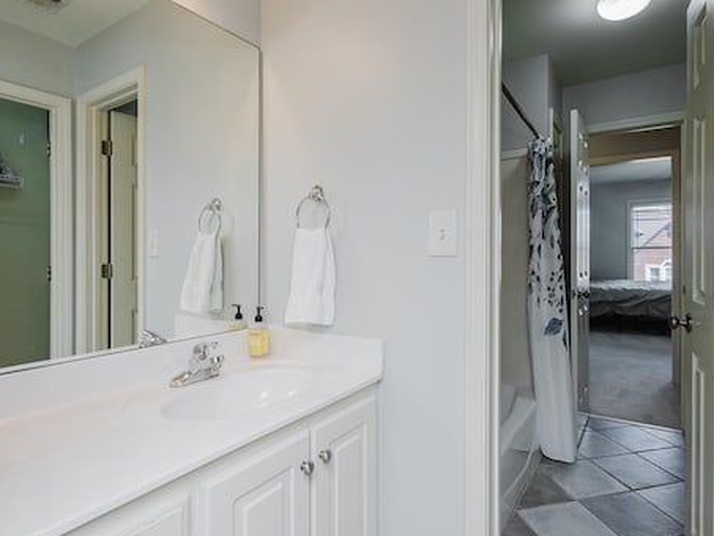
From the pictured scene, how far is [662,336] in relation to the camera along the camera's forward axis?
19.6 ft

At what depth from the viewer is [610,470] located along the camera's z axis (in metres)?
2.25

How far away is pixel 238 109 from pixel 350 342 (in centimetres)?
96

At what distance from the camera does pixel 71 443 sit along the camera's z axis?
2.99 feet

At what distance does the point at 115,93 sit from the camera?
4.26 feet

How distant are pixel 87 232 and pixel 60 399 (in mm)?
449

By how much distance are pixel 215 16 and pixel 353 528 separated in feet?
5.68

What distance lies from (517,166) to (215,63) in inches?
71.9

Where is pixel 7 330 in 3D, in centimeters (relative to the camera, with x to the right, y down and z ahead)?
(-83, 15, 107)

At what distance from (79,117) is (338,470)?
121 centimetres

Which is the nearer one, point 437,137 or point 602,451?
point 437,137

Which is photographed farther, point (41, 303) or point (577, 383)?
point (577, 383)

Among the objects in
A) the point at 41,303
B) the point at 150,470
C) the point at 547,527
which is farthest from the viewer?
the point at 547,527

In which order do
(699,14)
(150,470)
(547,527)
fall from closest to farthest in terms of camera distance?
(150,470), (699,14), (547,527)

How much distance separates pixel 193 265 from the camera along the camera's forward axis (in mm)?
1490

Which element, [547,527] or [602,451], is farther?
[602,451]

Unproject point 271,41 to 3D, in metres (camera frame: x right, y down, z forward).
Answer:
(-0.32, -0.86, 1.64)

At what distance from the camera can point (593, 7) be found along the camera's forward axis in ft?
7.48

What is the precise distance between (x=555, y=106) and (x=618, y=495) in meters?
2.71

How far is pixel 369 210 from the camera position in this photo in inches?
54.3

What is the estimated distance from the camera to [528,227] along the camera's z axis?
2501 mm

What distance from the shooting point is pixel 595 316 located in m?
6.70

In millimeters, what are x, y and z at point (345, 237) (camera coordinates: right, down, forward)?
(-30, -103, 1429)
